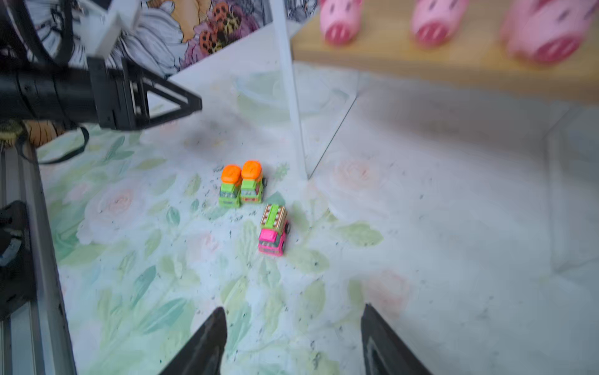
Is the gap between the gripper fingertips and the pig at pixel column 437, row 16 larger than 10 centimeters, measured in a straight line? Return a boolean.
True
I need the orange-and-green truck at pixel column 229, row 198 at the pig. Do I move it left or right in the picture?
Right
To reach where the orange-and-green truck sits, must the pig move closer to the camera or farther from the camera?
Farther
